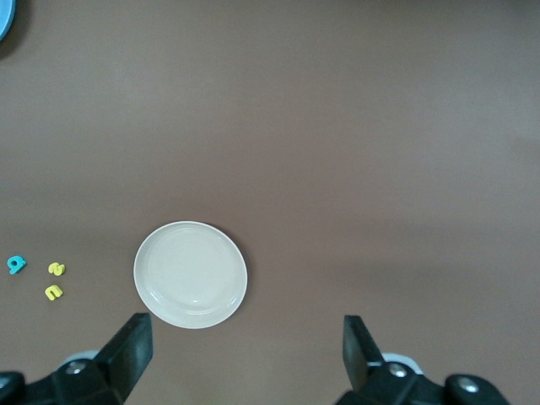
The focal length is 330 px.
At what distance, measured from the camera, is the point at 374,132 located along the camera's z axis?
0.535 m

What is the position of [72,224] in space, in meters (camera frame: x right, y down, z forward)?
(-0.356, 0.038, 0.579)

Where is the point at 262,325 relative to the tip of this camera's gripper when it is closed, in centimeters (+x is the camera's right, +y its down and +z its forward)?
(-0.7, 16.6, 44.1)

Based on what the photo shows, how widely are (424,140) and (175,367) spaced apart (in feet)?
2.017

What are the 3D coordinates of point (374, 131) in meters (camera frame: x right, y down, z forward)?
(0.167, -0.119, 0.534)

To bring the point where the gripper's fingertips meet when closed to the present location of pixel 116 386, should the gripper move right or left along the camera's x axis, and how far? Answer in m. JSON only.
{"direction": "left", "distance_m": 0.045}

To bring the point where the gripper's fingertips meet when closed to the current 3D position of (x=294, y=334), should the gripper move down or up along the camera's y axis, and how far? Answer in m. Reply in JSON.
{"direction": "down", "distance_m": 0.183}

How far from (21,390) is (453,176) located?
0.595 metres

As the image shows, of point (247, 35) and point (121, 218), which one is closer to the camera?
point (247, 35)

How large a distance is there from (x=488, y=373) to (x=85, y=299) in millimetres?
767

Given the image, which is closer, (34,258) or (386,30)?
(386,30)

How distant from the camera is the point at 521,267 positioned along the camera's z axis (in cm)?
57.0

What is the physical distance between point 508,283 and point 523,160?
0.216 meters

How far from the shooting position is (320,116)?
0.532 m

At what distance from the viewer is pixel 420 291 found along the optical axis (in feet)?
1.911

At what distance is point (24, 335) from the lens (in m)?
0.624

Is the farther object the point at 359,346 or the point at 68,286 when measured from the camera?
the point at 68,286

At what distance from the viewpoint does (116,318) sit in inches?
24.10

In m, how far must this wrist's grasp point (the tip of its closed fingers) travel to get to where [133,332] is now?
0.057

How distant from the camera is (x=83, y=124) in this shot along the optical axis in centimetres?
54.6

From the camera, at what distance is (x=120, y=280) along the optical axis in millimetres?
597

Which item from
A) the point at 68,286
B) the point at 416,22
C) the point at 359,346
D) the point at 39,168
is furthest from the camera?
the point at 68,286

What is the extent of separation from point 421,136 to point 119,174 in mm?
512

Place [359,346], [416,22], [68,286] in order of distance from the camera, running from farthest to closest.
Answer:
[68,286], [416,22], [359,346]

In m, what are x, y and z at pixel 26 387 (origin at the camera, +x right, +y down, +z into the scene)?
(-0.076, 0.057, 0.101)

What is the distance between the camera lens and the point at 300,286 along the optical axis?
23.13 inches

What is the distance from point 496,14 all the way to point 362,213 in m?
0.367
